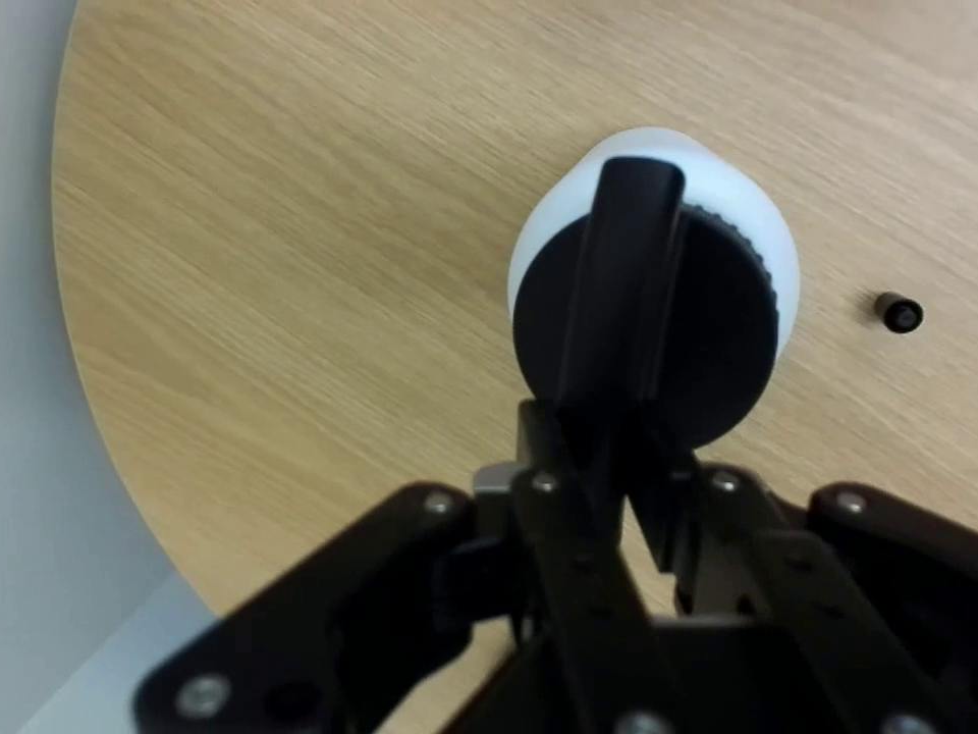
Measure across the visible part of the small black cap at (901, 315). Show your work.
Physical size ≈ 2.5 cm
Edge pixels: (873, 303), (920, 323)
Size in the image = √((920 − 873)² + (323 − 303)²) = 51 px
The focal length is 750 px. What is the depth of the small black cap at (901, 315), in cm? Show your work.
Distance = focal length × physical size ÷ size in the image = 750 × 2.5 ÷ 51 = 36.8 cm
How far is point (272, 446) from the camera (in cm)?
51.9
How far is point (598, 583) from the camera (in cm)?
9.4
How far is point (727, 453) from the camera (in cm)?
44.6
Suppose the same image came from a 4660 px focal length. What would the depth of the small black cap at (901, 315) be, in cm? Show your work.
Distance = focal length × physical size ÷ size in the image = 4660 × 2.5 ÷ 51 = 228.4 cm
